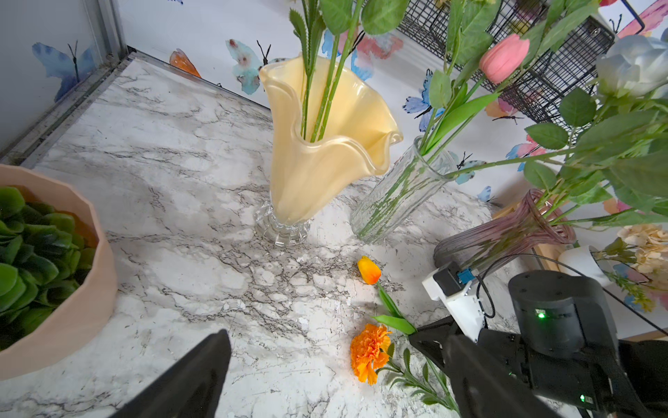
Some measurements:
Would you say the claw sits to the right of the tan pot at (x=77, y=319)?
yes
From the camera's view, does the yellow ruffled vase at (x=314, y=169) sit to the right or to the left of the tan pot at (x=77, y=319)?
right
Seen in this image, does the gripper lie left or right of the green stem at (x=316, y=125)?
right
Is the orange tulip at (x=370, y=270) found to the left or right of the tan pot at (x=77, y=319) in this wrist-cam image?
right
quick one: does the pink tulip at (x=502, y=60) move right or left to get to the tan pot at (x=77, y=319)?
left
